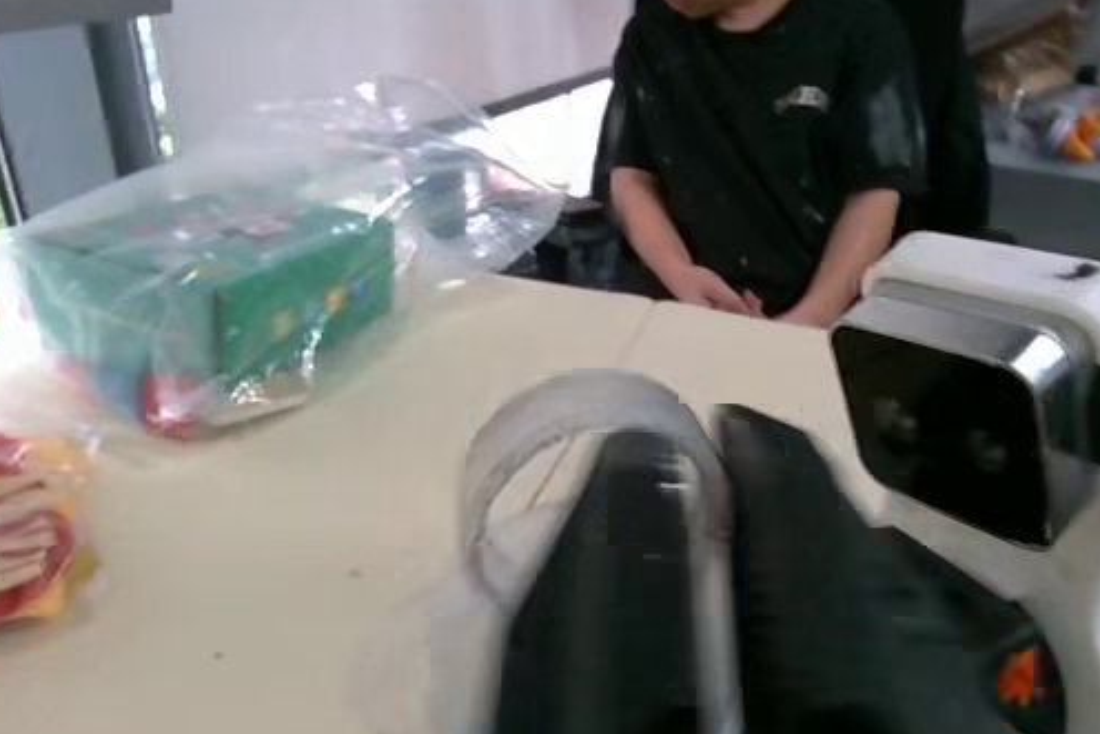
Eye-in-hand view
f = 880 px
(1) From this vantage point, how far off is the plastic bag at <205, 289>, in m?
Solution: That's 0.448m.
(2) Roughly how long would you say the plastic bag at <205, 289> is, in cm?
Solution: About 32.9cm.
